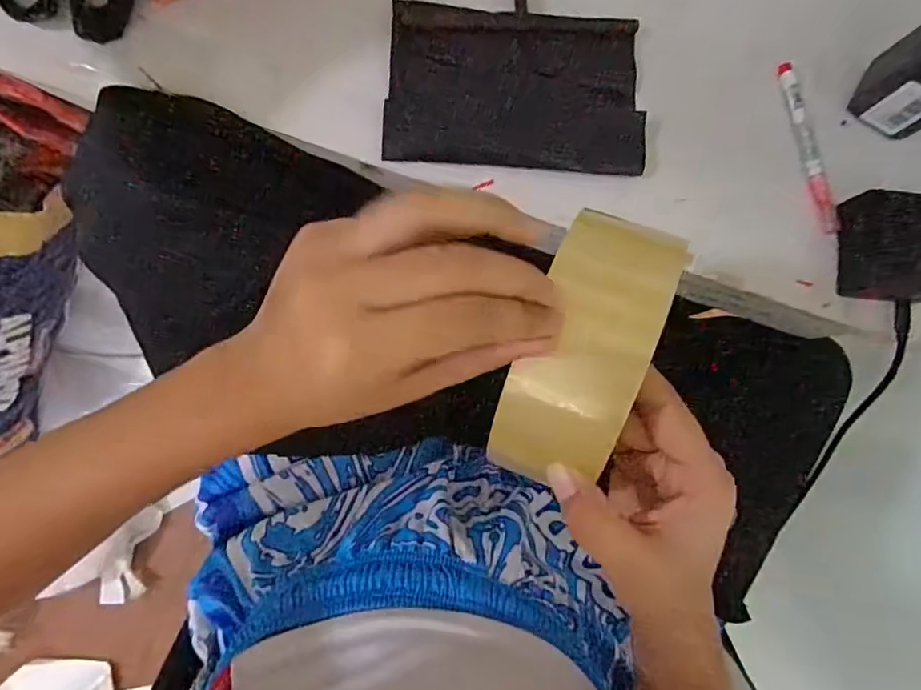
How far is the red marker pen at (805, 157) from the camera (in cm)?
44.0
